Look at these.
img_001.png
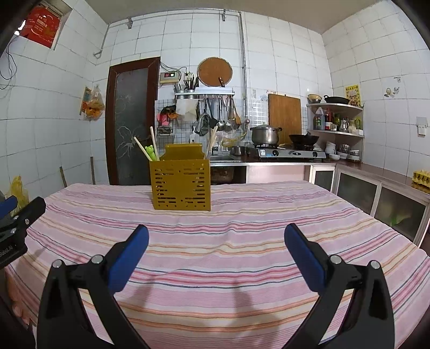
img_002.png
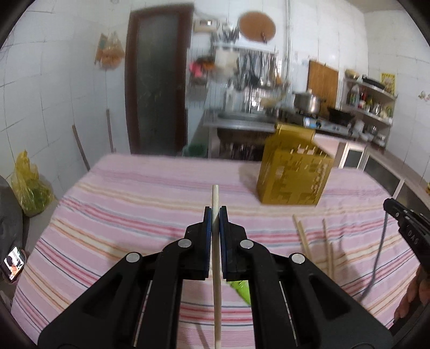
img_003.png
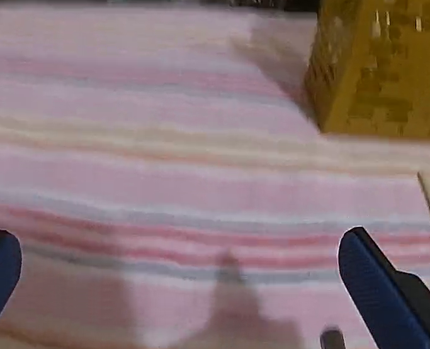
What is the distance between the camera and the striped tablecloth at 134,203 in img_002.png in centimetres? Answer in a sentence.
The distance from the camera to the striped tablecloth at 134,203 in img_002.png comes out to 32 centimeters.
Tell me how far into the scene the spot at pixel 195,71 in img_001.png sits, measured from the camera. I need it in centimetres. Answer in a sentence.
The spot at pixel 195,71 in img_001.png sits 151 centimeters from the camera.
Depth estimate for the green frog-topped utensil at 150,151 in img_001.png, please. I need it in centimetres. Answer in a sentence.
The distance between the lens and the green frog-topped utensil at 150,151 in img_001.png is 39 centimeters.
